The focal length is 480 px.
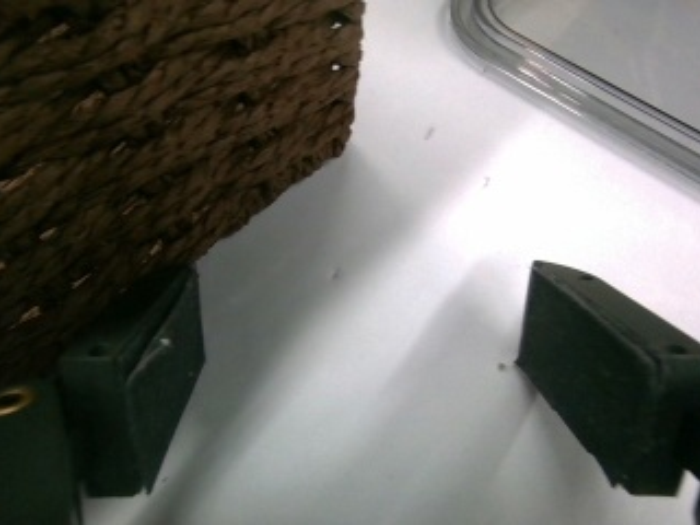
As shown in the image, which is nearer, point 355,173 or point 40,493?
point 40,493

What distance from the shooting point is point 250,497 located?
0.289 ft

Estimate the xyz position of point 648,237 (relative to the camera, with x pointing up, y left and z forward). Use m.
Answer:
(0.006, -0.075, 0.124)

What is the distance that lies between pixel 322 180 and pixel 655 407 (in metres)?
0.088

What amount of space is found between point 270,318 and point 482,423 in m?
0.050

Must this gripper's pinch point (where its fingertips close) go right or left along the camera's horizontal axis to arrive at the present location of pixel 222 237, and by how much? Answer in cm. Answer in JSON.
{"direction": "left", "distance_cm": 3.2}

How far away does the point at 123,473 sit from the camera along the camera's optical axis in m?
0.062

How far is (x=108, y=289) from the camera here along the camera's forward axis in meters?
0.085

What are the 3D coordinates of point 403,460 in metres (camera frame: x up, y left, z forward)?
(-0.039, -0.010, 0.094)

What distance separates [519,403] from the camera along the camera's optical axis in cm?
10.1

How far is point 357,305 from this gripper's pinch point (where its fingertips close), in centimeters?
0.5

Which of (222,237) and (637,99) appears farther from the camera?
(637,99)

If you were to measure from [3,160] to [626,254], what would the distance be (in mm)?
131

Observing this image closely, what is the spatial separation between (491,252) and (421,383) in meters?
0.038

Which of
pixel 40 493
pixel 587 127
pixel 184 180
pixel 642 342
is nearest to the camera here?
pixel 40 493

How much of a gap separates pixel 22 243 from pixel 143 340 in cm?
2.8

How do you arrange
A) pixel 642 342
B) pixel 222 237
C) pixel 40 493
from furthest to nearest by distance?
1. pixel 222 237
2. pixel 642 342
3. pixel 40 493

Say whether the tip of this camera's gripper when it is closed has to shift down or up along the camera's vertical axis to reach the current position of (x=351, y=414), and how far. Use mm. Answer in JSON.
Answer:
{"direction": "down", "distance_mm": 24}

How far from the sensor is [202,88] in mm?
81

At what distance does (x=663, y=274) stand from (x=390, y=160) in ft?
0.238

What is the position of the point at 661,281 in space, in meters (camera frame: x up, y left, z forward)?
(-0.004, -0.074, 0.118)

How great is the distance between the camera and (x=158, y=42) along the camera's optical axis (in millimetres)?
69

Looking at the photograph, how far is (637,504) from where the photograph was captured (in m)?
0.083

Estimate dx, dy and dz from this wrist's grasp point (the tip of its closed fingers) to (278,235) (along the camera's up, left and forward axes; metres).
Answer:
(0.014, 0.020, 0.003)

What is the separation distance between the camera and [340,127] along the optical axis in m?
0.120

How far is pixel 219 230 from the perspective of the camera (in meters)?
0.106

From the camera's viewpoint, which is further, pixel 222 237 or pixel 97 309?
pixel 222 237
